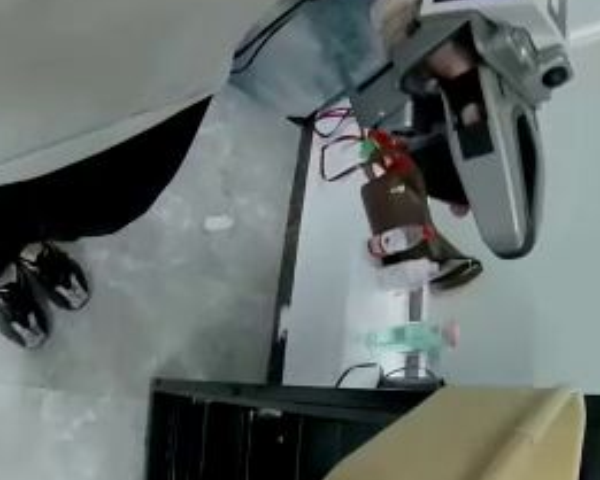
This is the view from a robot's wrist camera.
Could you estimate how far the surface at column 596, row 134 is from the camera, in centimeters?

77.2 cm

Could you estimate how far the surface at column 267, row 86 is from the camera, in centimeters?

143.5 cm

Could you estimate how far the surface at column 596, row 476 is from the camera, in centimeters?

14.0 cm

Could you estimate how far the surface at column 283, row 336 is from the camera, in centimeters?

114.5 cm

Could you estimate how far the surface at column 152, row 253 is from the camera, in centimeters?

105.9 cm

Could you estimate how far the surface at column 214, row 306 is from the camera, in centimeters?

111.0 cm

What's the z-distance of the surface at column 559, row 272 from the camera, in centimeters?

72.0 cm

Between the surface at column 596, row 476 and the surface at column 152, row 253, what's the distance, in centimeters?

112.7 cm

